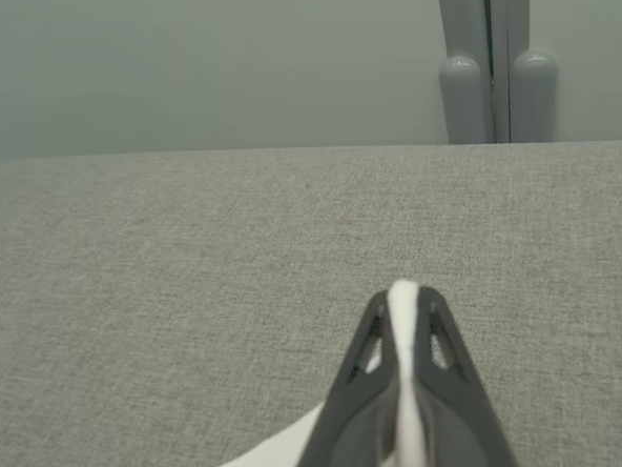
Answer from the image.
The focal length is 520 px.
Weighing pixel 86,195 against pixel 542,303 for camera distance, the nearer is pixel 542,303.
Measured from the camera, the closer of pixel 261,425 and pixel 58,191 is pixel 261,425.
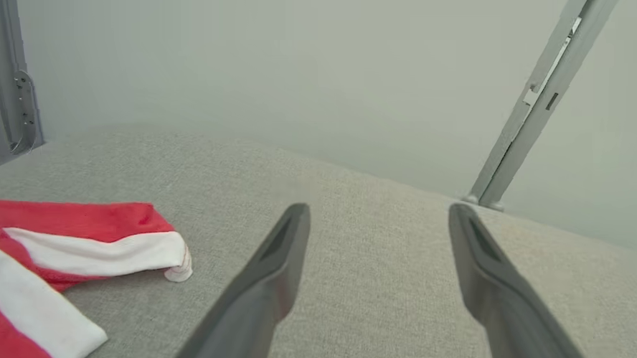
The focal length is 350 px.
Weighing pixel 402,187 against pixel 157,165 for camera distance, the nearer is pixel 157,165.
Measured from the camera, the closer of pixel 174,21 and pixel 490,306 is pixel 490,306.
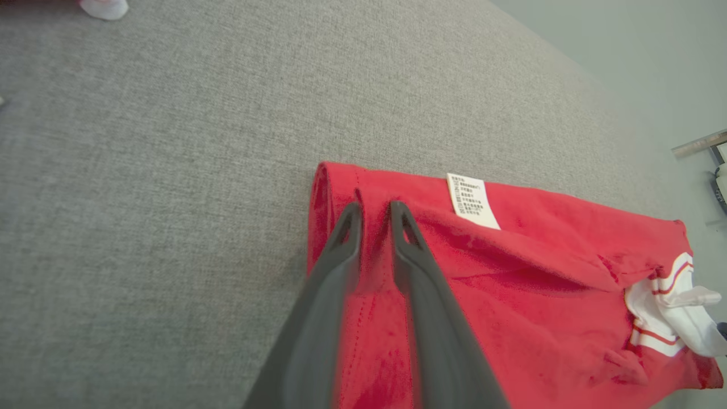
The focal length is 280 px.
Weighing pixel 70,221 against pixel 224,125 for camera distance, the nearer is pixel 70,221.
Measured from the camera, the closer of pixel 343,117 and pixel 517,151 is pixel 343,117.
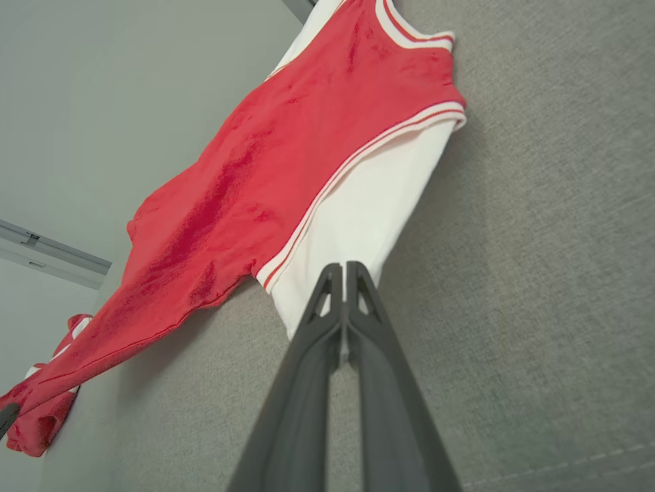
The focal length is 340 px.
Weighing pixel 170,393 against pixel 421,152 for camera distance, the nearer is pixel 421,152.
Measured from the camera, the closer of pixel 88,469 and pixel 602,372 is pixel 602,372.
